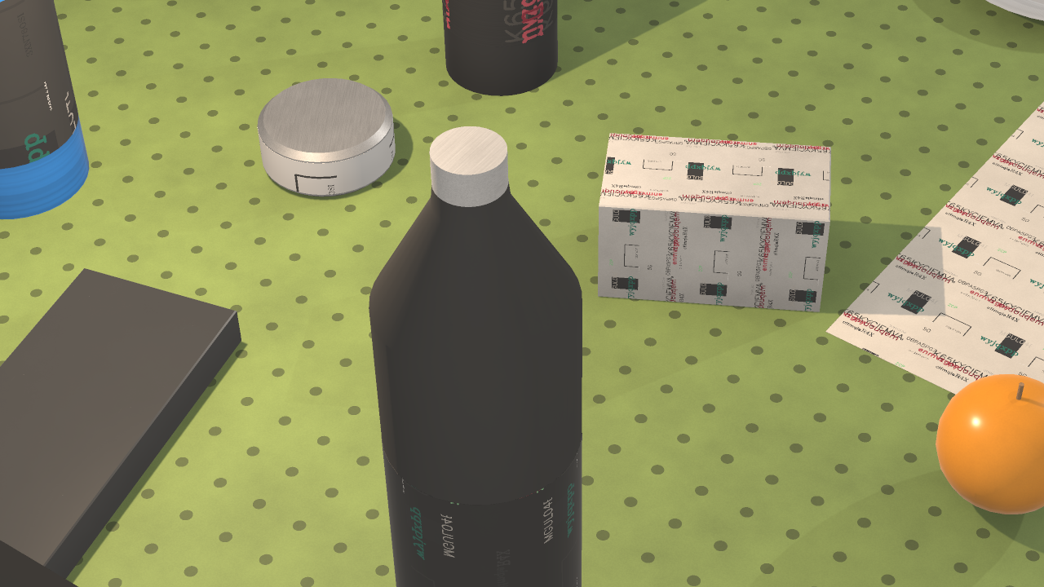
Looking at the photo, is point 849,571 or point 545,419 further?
point 849,571

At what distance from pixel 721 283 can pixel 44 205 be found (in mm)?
423

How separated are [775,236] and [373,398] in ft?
0.798

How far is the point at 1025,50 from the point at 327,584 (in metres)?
0.631

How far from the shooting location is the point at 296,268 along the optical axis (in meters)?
1.160

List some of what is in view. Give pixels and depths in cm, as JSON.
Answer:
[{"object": "can", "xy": [326, 137], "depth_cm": 119.6}]

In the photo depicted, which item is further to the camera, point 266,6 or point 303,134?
point 266,6

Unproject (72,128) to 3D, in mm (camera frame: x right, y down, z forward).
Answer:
(-278, -102, 1194)

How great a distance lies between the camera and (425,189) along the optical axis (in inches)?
47.73

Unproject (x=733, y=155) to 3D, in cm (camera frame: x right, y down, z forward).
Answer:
(12.3, -8.0, 111.9)

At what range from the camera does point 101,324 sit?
1.091m

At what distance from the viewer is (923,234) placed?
117.2 centimetres

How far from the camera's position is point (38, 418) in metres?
1.038

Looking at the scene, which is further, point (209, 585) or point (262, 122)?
point (262, 122)

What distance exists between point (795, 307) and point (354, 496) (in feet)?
0.933

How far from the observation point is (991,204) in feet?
3.909

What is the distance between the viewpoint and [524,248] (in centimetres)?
76.1

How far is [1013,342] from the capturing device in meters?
1.102
